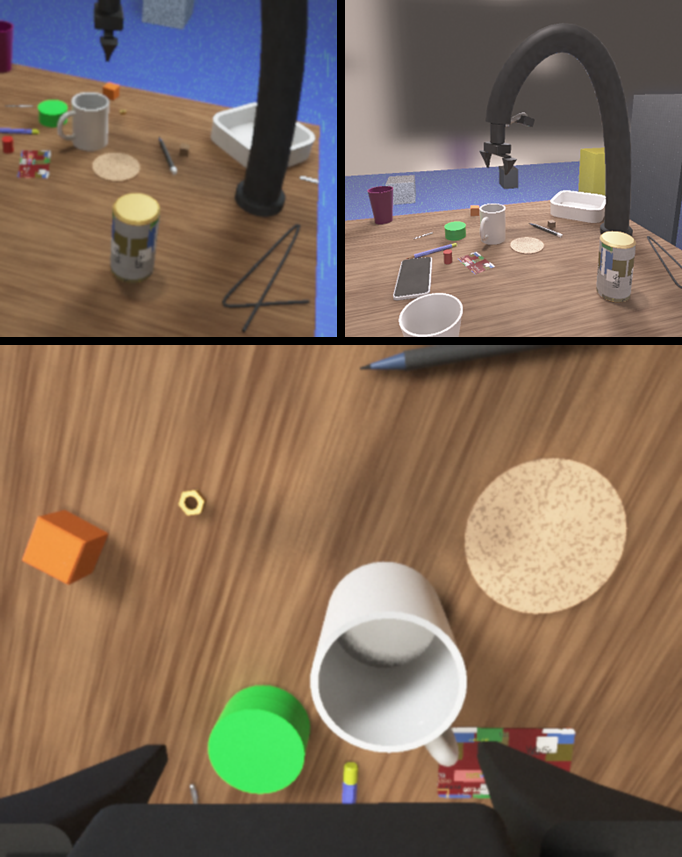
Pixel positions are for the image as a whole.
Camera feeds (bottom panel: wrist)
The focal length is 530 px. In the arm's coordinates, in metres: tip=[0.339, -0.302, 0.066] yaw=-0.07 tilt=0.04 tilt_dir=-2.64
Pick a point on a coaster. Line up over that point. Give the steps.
Coaster: pixel (545, 535)
Spot straight below the gripper: (341, 626)
Gap right in the picture ≈ 0.112 m
Gap up in the picture ≈ 0.024 m
Picture right, in the arm's axes = (cos(yaw), sin(yaw)) = (cos(-0.07), sin(-0.07)) = (0.998, -0.070)
Picture up, in the arm's axes = (-sin(yaw), cos(yaw)) = (0.070, 0.998)
Move = gap right × picture right + gap up × picture up = 0.112 × (0.998, -0.070) + 0.024 × (0.070, 0.998) = (0.113, 0.016) m
Goal = tip + move = (0.339, -0.302) + (0.113, 0.016) = (0.452, -0.286) m
Length of the move = √(0.113² + 0.016²) = 0.114 m
Lined up before moving (within 0.02 m)? 0.114 ≥ 0.02, so no
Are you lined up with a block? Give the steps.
Block: pixel (64, 546)
Spot straight below the gripper: (341, 626)
Gap right in the picture ≈ -0.157 m
Gap up in the picture ≈ 0.023 m
Picture right, in the arm's axes = (cos(yaw), sin(yaw)) = (cos(-0.07), sin(-0.07)) = (0.998, -0.070)
Picture up, in the arm's axes = (-sin(yaw), cos(yaw)) = (0.070, 0.998)
Move = gap right × picture right + gap up × picture up = -0.157 × (0.998, -0.070) + 0.023 × (0.070, 0.998) = (-0.155, 0.034) m
Goal = tip + move = (0.339, -0.302) + (-0.155, 0.034) = (0.184, -0.268) m
Length of the move = √((-0.155)² + 0.034²) = 0.159 m
Lined up (within 0.02 m)? 0.159 ≥ 0.02, so no
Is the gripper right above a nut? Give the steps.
Nut: pixel (185, 504)
Spot straight below the gripper: (341, 626)
Gap right in the picture ≈ -0.094 m
Gap up in the picture ≈ 0.044 m
Picture right, in the arm's axes = (cos(yaw), sin(yaw)) = (cos(-0.07), sin(-0.07)) = (0.998, -0.070)
Picture up, in the arm's axes = (-sin(yaw), cos(yaw)) = (0.070, 0.998)
Move = gap right × picture right + gap up × picture up = -0.094 × (0.998, -0.070) + 0.044 × (0.070, 0.998) = (-0.091, 0.050) m
Goal = tip + move = (0.339, -0.302) + (-0.091, 0.050) = (0.248, -0.252) m
Length of the move = √((-0.091)² + 0.050²) = 0.104 m
Lined up (within 0.02 m)? 0.104 ≥ 0.02, so no
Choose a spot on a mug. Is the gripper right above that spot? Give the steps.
Mug: pixel (389, 664)
Spot straight below the gripper: (341, 626)
Gap right in the picture ≈ 0.024 m
Gap up in the picture ≈ -0.057 m
Picture right, in the arm's axes = (cos(yaw), sin(yaw)) = (cos(-0.07), sin(-0.07)) = (0.998, -0.070)
Picture up, in the arm's axes = (-sin(yaw), cos(yaw)) = (0.070, 0.998)
Move = gap right × picture right + gap up × picture up = 0.024 × (0.998, -0.070) + (-0.057) × (0.070, 0.998) = (0.020, -0.059) m
Goal = tip + move = (0.339, -0.302) + (0.020, -0.059) = (0.359, -0.361) m
Length of the move = √(0.020² + (-0.059)²) = 0.062 m
Lined up (within 0.02 m)? 0.062 ≥ 0.02, so no
